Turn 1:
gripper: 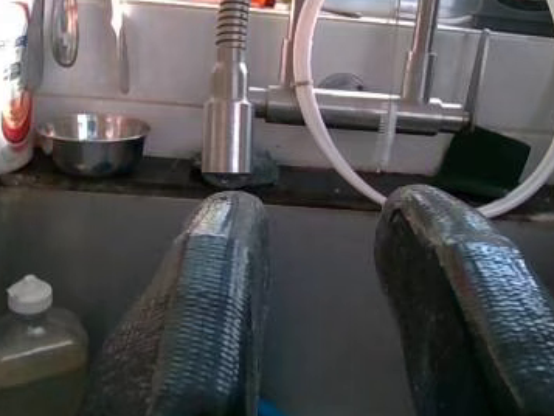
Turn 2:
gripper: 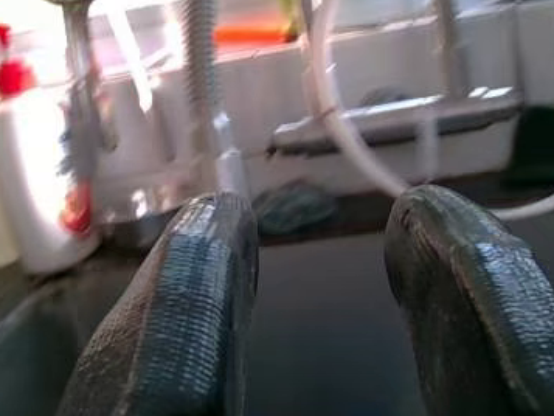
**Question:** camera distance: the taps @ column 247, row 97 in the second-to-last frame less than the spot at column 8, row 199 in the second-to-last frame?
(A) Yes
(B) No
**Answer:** A

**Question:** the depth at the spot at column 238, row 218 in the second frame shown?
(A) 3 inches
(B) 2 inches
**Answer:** A

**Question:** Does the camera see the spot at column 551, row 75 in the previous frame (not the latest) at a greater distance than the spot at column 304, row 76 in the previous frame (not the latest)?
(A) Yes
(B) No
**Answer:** A

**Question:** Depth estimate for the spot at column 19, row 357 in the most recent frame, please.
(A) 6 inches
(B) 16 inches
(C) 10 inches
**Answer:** B

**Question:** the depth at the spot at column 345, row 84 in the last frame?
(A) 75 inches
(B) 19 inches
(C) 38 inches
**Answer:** B

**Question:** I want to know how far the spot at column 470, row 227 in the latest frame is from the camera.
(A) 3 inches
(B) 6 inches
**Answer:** A

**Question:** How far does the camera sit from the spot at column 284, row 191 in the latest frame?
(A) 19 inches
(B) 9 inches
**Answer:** A

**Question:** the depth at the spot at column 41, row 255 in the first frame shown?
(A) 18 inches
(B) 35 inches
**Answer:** A

